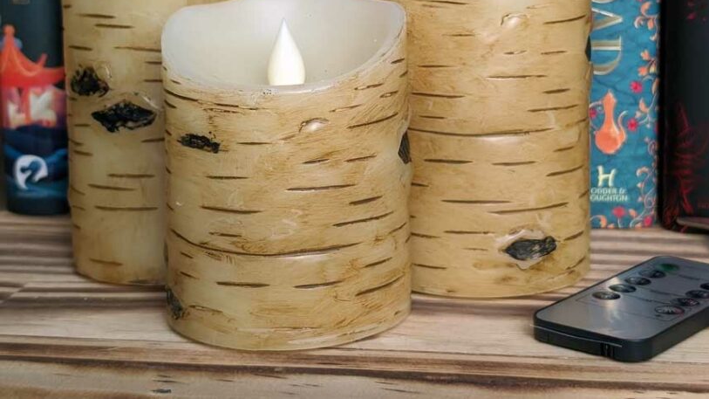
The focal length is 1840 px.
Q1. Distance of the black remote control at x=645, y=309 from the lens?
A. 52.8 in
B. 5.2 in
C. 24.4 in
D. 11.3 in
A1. C

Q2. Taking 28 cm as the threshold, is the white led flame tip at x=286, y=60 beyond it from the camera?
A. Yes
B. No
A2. A

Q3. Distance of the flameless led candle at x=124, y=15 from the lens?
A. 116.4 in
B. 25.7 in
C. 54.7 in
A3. B

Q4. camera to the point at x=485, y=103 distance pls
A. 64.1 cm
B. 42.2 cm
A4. A

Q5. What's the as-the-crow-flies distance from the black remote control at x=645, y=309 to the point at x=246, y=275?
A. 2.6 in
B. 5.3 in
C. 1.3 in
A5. B

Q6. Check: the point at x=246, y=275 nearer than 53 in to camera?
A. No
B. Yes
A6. B

